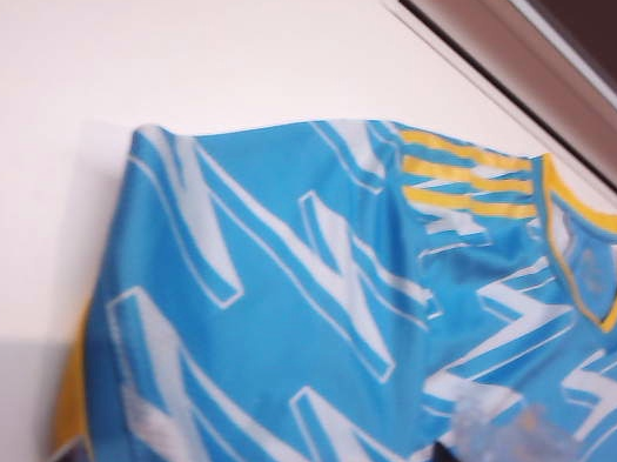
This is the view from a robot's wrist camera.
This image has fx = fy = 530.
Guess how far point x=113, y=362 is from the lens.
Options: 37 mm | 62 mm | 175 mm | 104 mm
175 mm
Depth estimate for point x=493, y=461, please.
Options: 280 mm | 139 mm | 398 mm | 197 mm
280 mm
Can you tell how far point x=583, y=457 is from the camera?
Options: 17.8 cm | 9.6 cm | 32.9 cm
32.9 cm
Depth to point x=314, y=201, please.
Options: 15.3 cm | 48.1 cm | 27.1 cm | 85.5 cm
27.1 cm
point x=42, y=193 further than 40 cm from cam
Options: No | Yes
No
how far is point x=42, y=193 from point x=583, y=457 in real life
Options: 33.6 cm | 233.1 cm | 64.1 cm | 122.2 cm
33.6 cm
